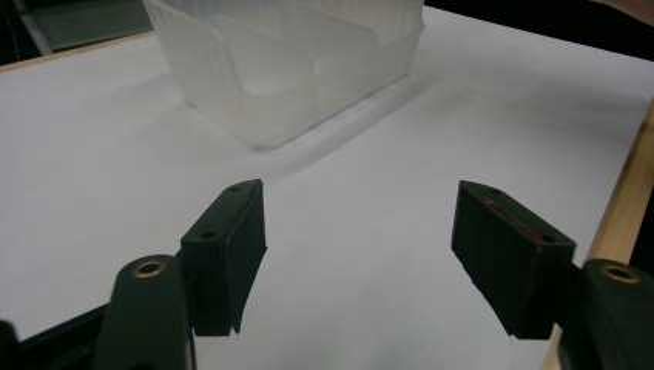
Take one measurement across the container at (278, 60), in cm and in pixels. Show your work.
True size ≈ 22.3 cm
Opposite edges: (173, 74), (404, 74)
Size in the image = 404 - 173 = 231 px
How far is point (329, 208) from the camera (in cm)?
22.1
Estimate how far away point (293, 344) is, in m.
0.158
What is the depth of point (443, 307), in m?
0.174
